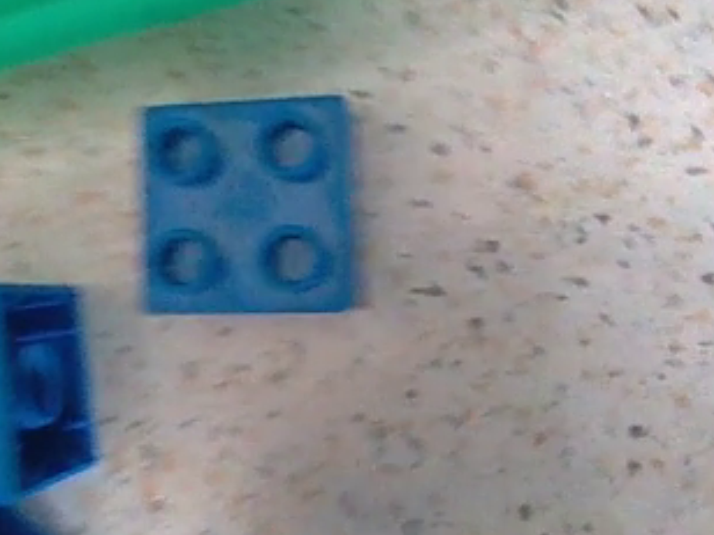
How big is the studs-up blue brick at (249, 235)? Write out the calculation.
Physical span ≈ 3.1 cm
Edge pixels: (246, 100), (251, 311)
Span in pixels = sqrt((251 - 246)^2 + (311 - 100)^2) = 211 px
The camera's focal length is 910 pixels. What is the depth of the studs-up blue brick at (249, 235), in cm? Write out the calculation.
Distance = focal length * physical span / span in pixels = 910 * 3.1 / 211 = 13.4 cm
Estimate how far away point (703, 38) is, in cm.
13.7
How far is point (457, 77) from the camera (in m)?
0.145
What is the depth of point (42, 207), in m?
0.161
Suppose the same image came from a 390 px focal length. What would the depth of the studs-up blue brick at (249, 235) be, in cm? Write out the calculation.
Distance = focal length * physical span / span in pixels = 390 * 3.1 / 211 = 5.7 cm
